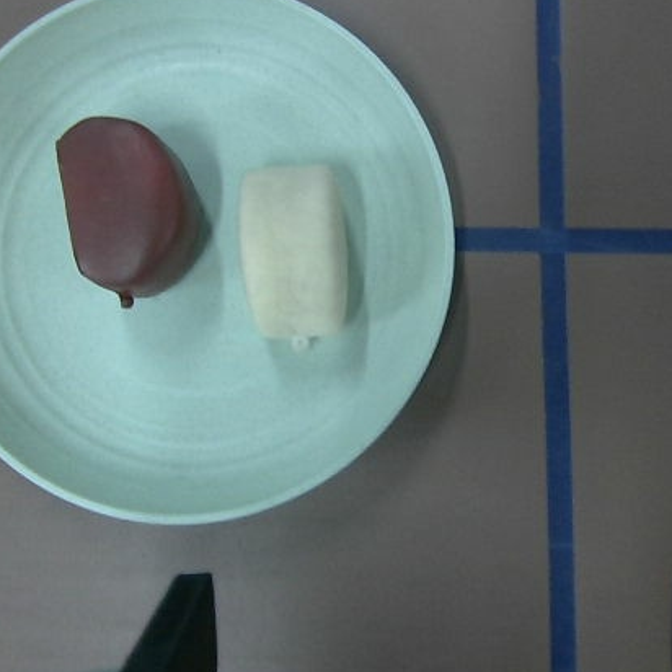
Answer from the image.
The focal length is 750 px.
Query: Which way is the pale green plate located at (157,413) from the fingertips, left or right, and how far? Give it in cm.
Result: Approximately 9.9 cm to the left.
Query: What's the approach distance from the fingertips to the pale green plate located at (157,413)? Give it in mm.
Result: 132 mm ahead.
